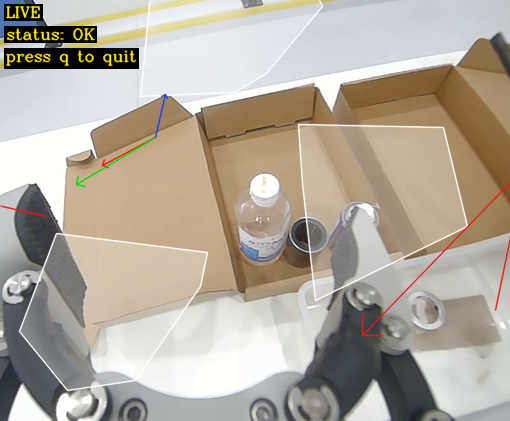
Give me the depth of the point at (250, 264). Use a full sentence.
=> The camera is separated from the point at (250, 264) by 18.5 inches.
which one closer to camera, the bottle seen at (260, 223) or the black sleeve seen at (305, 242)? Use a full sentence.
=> Between the bottle seen at (260, 223) and the black sleeve seen at (305, 242), the lens is nearest to the bottle.
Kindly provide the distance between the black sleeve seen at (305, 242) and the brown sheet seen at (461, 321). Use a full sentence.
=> The estimated distance from the brown sheet seen at (461, 321) to the black sleeve seen at (305, 242) is 9.1 inches.
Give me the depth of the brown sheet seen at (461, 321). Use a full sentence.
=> The distance between the camera and the brown sheet seen at (461, 321) comes out to 17.5 inches.
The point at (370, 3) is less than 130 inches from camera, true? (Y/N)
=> Y
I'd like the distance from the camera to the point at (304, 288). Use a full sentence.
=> The point at (304, 288) is at a depth of 14.3 inches.
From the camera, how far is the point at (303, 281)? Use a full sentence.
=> From where the picture was taken, the point at (303, 281) is about 15.6 inches away.
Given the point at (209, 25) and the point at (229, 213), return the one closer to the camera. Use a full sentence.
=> From the camera's viewpoint, the closer of the point at (209, 25) and the point at (229, 213) is the point at (229, 213).
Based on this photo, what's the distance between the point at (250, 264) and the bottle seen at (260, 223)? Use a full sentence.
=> A string stretched from the point at (250, 264) to the bottle seen at (260, 223) would measure 5.2 inches.
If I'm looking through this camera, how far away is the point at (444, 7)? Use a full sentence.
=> The point at (444, 7) is at a depth of 85.0 inches.
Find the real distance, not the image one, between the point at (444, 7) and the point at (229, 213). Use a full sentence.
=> The Euclidean distance from the point at (444, 7) to the point at (229, 213) measures 100.3 inches.
